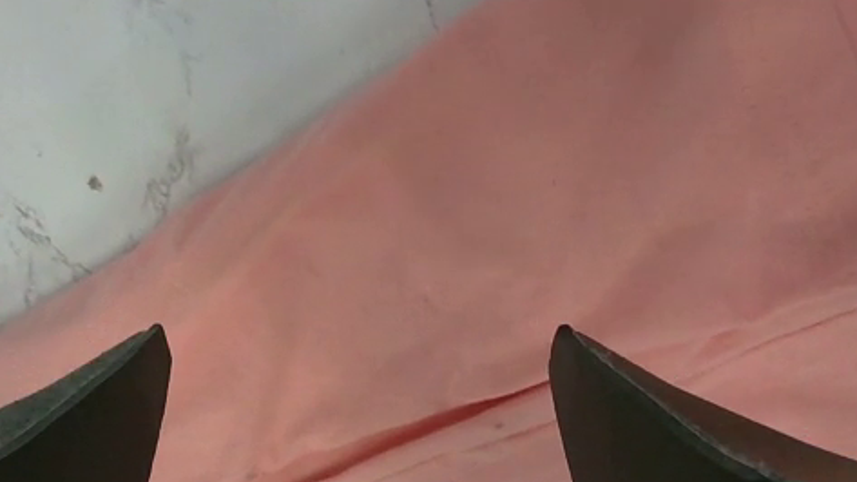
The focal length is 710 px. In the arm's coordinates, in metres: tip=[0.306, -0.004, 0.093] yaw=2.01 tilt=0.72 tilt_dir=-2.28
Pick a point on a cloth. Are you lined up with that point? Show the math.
Cloth: pixel (662, 149)
Spot straight below the gripper: (448, 260)
Offset right in the image ≈ 0.061 m
Offset up in the image ≈ 0.035 m
Image right, in the arm's axes = (cos(yaw), sin(yaw)) = (cos(2.01), sin(2.01)) = (-0.425, 0.905)
Image up, in the arm's axes = (-sin(yaw), cos(yaw)) = (-0.905, -0.425)
Move = offset right × image right + offset up × image up = 0.061 × (-0.425, 0.905) + 0.035 × (-0.905, -0.425) = (-0.058, 0.040) m
New position = tip + move = (0.306, -0.004) + (-0.058, 0.040) = (0.248, 0.036) m
Length of the move = √((-0.058)² + 0.040²) = 0.070 m
Lined up (within 0.02 m)? 0.070 ≥ 0.02, so no
